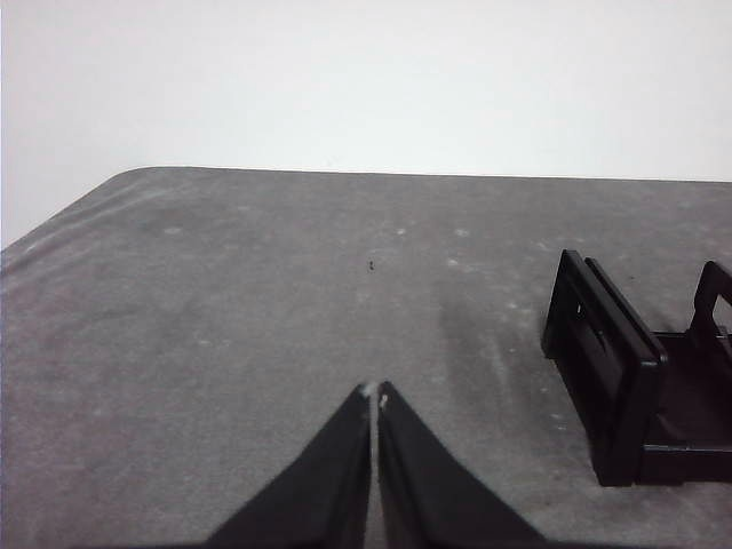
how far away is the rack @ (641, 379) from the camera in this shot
It's 9.3 in away.

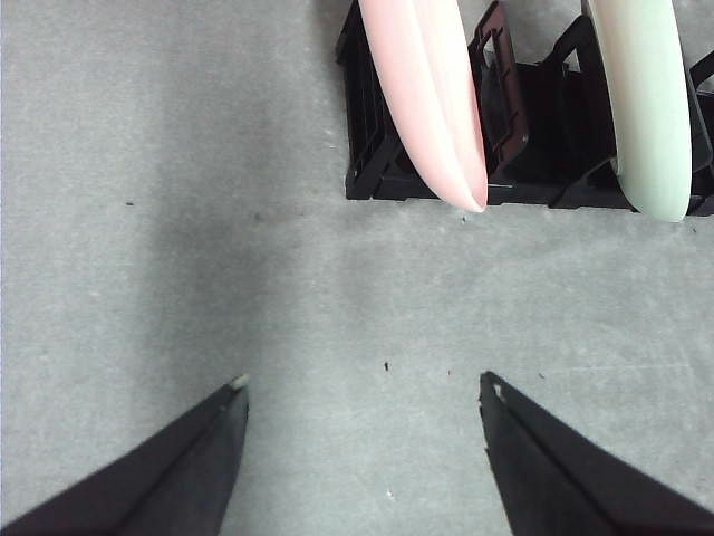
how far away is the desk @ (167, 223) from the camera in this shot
It's 11.8 in away.

